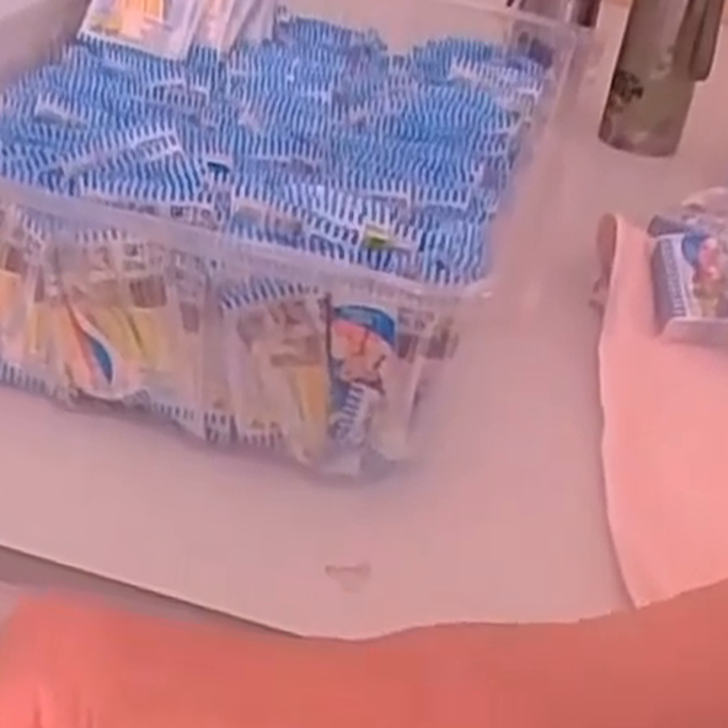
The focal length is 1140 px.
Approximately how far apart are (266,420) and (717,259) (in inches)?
12.88

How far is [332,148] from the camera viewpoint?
2.085ft

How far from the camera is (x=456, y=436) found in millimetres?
536

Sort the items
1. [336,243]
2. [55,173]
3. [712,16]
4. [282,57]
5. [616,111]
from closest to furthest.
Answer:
[336,243] → [55,173] → [282,57] → [712,16] → [616,111]

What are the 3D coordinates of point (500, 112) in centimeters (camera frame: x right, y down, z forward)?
(8.0, -14.7, 66.1)

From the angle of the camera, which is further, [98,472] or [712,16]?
[712,16]

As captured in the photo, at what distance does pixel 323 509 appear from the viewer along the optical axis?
53.7 centimetres

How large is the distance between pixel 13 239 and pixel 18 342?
60 millimetres

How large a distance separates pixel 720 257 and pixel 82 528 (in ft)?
1.392

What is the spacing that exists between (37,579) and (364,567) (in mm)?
142

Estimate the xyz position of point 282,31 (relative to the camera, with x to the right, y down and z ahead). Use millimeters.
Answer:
(-58, -237, 795)

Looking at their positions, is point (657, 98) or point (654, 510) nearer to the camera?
point (654, 510)

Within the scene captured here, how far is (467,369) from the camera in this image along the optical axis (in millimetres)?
510

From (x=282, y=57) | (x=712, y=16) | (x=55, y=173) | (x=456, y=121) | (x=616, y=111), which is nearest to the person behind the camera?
(x=55, y=173)

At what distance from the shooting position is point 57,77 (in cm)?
66.6

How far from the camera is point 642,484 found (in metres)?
0.591

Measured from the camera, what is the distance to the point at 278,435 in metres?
0.543

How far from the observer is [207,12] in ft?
2.408

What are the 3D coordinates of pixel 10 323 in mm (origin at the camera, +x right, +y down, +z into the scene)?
(-172, -20, 546)

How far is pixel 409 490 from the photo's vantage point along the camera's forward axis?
545 millimetres

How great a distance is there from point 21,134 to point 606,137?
1.882ft

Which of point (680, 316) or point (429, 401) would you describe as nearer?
point (429, 401)
